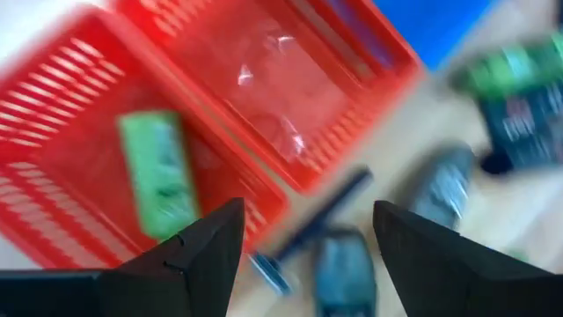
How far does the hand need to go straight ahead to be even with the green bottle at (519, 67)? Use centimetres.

14.6 centimetres more.

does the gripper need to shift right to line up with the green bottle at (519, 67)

yes

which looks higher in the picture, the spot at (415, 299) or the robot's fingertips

In the picture, the robot's fingertips appear higher than the spot at (415, 299).

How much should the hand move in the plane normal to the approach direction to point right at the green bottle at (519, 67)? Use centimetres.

The gripper should go 18.1 centimetres to the right and 4.9 centimetres up.

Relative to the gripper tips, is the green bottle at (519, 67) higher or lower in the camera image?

In the camera image, the green bottle at (519, 67) appears higher than the gripper tips.

